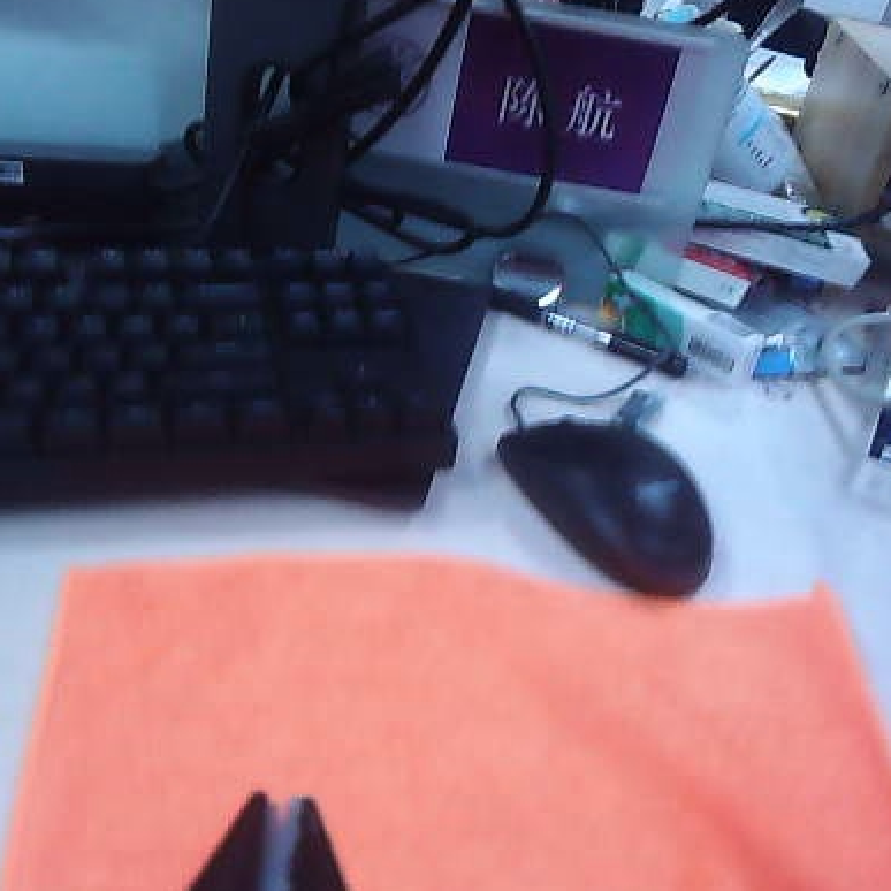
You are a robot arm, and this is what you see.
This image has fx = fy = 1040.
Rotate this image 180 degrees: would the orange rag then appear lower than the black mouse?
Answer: no
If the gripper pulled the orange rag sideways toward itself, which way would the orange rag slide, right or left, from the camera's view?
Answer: left
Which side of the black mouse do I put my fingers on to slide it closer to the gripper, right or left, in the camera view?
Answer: right
